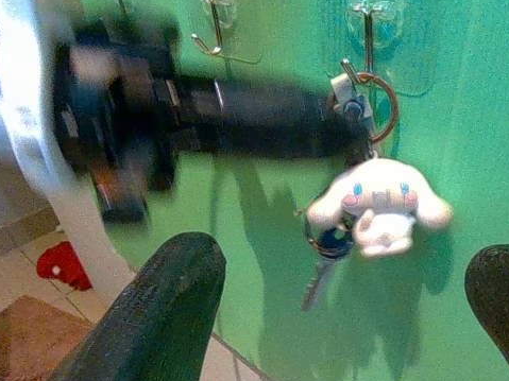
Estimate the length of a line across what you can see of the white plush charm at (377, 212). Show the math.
Actual size ≈ 3.5 cm
Edges: (343, 173), (409, 248)
Size in the image = √((409 − 343)² + (248 − 173)²) = 100 px
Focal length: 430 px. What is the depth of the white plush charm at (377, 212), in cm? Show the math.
Distance = focal length × actual size / size in the image = 430 × 3.5 / 100 = 15.1 cm
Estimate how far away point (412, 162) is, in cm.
15.6
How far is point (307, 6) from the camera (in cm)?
15.3
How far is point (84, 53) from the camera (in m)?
0.123
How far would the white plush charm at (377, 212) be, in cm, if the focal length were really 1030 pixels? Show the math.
Distance = focal length × actual size / size in the image = 1030 × 3.5 / 100 = 36.0 cm
